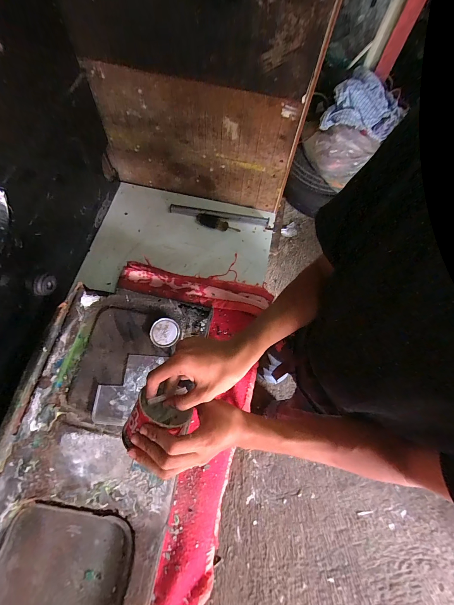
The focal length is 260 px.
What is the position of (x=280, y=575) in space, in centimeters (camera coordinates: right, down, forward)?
(21.9, 112.3, 106.5)

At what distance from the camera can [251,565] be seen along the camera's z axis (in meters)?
1.07

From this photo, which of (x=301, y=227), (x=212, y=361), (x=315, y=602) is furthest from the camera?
(x=301, y=227)

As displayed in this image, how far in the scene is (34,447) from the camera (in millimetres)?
548

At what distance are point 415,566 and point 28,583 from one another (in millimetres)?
1446

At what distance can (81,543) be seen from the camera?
516 mm

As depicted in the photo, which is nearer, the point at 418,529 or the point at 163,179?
the point at 163,179

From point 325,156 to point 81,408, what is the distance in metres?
1.43

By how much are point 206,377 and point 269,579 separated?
1295 mm

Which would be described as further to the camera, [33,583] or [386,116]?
[386,116]

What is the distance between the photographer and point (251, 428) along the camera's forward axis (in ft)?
1.17

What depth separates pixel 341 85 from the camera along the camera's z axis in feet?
3.80

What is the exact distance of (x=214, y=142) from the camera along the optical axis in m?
0.71

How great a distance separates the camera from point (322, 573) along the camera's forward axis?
3.529ft

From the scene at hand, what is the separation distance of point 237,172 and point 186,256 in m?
0.30

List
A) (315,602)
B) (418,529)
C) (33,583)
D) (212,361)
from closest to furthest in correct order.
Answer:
1. (212,361)
2. (33,583)
3. (315,602)
4. (418,529)

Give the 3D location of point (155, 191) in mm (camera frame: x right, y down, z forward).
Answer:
(-250, -388, 906)

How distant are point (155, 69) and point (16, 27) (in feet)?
0.83

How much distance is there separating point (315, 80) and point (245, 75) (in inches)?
5.98

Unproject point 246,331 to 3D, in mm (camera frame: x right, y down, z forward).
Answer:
(28, 41, 370)

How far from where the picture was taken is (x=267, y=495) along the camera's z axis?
117.2cm

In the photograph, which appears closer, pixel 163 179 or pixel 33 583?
pixel 33 583

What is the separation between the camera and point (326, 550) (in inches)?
43.43
